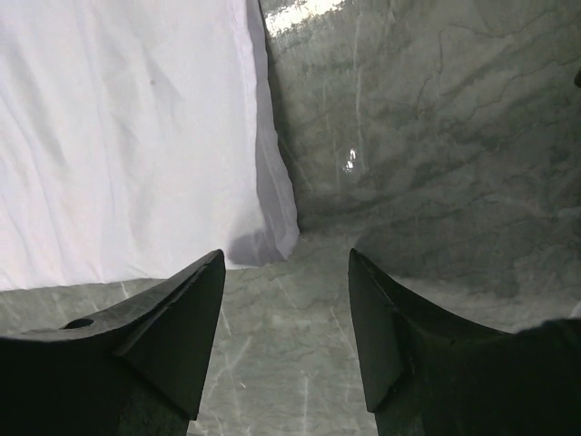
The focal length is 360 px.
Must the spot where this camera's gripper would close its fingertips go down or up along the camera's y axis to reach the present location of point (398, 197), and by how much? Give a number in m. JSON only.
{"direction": "up", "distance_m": 0.025}

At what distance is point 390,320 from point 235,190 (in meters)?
0.096

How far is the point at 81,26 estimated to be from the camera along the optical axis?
140 millimetres

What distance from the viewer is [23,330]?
333 millimetres

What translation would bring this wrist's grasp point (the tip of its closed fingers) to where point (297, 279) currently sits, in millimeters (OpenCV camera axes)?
(5, 12, 20)

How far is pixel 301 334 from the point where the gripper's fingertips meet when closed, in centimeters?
6.0

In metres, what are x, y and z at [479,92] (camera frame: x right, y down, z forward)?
(0.054, -0.037, 0.105)

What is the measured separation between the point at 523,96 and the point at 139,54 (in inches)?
5.33

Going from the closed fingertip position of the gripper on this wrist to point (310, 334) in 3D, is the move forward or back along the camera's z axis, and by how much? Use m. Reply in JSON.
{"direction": "forward", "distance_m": 0.037}

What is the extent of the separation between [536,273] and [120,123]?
181 millimetres

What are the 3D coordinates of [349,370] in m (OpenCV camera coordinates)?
(0.027, 0.082, 0.189)

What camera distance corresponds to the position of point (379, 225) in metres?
0.139

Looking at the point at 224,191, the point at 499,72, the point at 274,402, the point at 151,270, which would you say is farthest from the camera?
the point at 274,402

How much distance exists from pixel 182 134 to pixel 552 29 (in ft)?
0.429

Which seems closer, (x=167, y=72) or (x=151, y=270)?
(x=167, y=72)

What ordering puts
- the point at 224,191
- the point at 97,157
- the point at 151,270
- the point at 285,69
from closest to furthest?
1. the point at 285,69
2. the point at 224,191
3. the point at 97,157
4. the point at 151,270

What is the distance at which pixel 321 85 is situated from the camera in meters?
0.121

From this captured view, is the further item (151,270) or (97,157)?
(151,270)

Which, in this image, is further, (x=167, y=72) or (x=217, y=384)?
(x=217, y=384)

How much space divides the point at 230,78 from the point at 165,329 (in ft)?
0.295

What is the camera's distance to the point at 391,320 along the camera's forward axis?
0.079m

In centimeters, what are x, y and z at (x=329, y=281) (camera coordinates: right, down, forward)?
(1.4, 3.0, 16.3)

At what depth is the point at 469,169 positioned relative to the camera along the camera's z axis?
4.59 inches

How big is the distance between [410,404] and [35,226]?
0.256 meters

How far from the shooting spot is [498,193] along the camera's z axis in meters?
0.117

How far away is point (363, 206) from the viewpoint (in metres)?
0.138

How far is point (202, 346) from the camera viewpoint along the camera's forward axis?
11.7 centimetres
